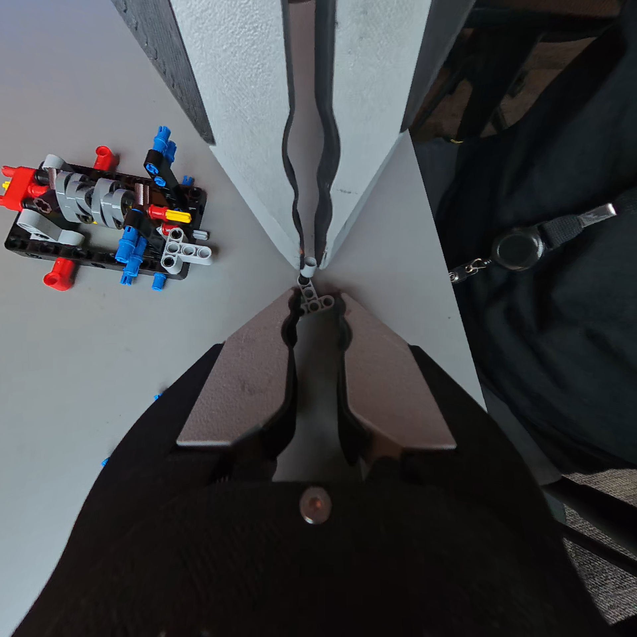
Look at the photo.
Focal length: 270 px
Query: Depth to the spot at pixel (288, 472), please. Answer in a sentence.
Result: The camera is 132 mm from the spot at pixel (288, 472).
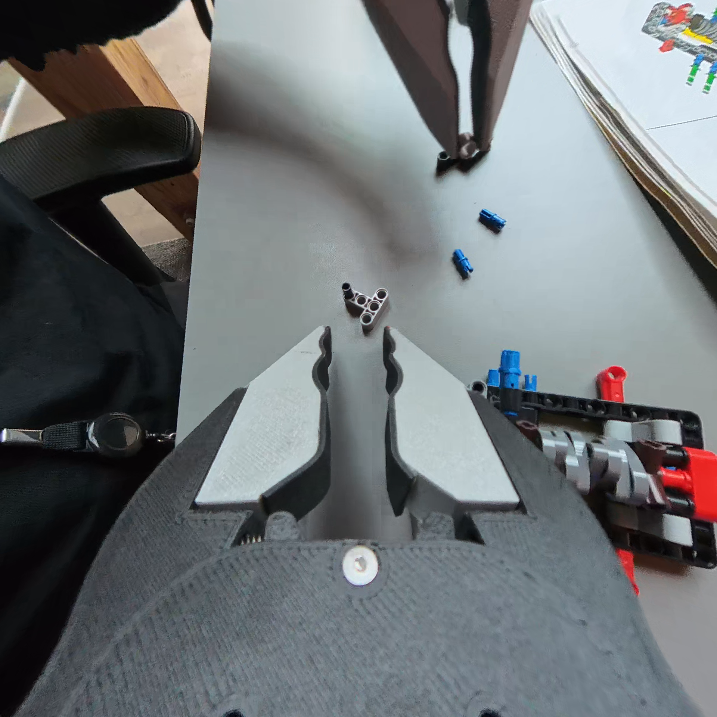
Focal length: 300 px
Query: Depth to the spot at pixel (24, 348), please. Answer in a sentence.
Result: The camera is 172 mm from the spot at pixel (24, 348).
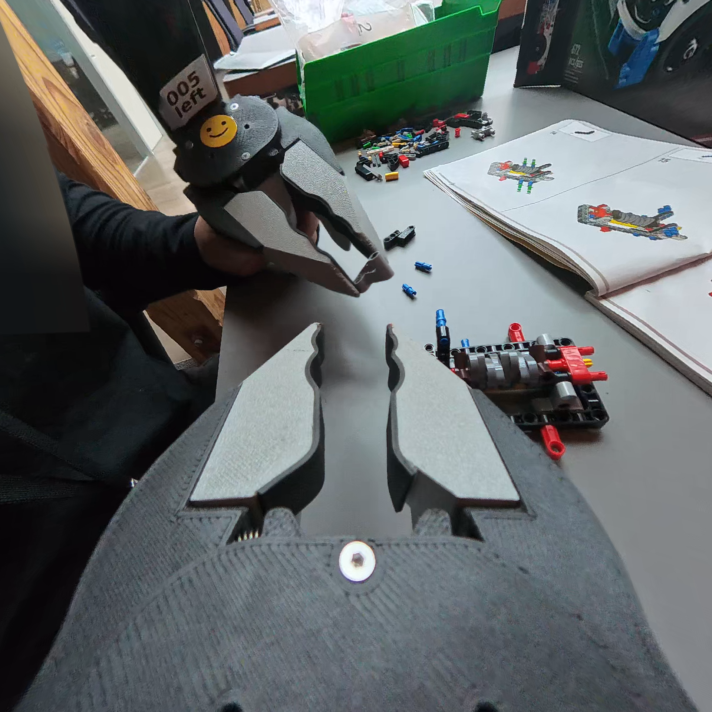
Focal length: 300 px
Query: Depth to the spot at pixel (550, 269), please. Answer in a sentence.
Result: The camera is 233 mm from the spot at pixel (550, 269).
